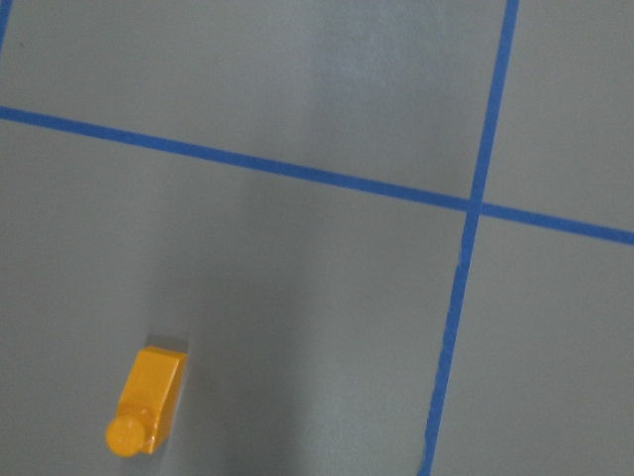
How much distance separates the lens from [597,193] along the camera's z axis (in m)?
0.354

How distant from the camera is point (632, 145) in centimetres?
35.5

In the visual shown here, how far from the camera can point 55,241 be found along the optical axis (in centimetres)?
35.4

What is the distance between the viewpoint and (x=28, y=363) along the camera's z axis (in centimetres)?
35.2

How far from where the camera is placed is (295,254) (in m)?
0.353

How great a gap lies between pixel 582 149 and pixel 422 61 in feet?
0.466

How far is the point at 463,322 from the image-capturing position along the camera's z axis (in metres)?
0.353

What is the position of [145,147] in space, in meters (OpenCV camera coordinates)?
(-0.133, -0.069, 0.354)

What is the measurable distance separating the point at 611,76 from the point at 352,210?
22.8cm

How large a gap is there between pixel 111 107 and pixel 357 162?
0.643 feet

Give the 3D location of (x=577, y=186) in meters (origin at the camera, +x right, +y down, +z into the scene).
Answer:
(0.202, -0.038, 0.354)

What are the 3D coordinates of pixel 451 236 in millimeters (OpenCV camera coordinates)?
(104, 0, 354)

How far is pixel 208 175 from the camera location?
0.354 m

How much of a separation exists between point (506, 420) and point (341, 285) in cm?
16.5

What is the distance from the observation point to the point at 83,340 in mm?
352

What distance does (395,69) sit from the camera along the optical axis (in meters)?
0.355

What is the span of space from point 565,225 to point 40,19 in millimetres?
440

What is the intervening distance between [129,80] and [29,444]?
29.2cm
